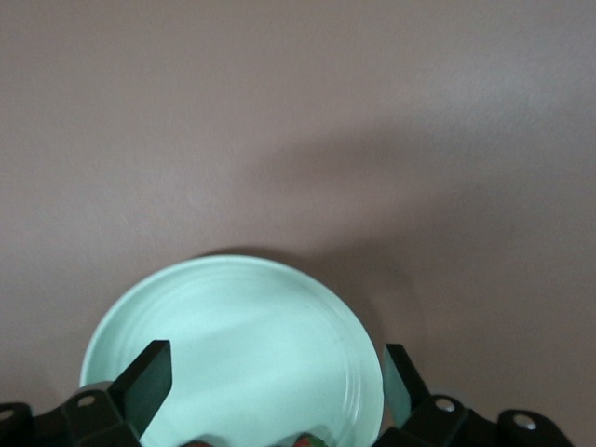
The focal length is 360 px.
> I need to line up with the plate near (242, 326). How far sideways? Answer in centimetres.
3.0 left
